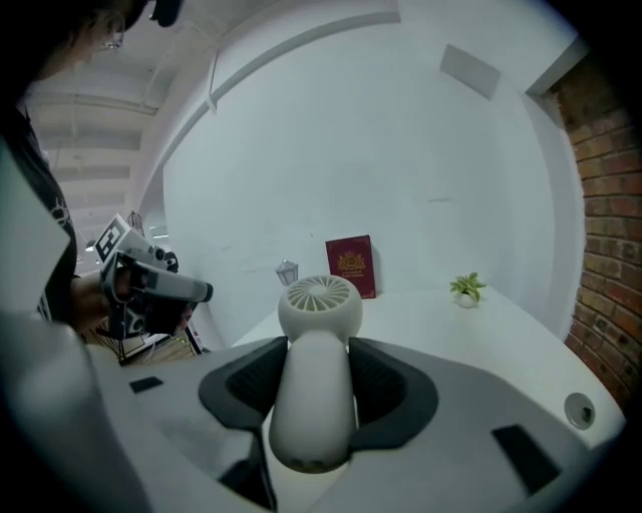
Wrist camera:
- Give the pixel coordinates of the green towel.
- No green towel in view.
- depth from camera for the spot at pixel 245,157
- Roughly 63.0cm.
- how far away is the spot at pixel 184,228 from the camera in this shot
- Roughly 96.6cm.
